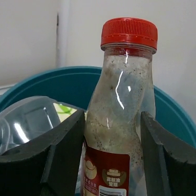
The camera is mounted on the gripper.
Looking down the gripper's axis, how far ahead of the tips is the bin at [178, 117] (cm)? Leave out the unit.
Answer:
7.4
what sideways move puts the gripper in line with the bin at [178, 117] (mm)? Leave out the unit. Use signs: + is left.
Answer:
-86
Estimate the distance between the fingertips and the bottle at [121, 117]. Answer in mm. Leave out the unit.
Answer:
23
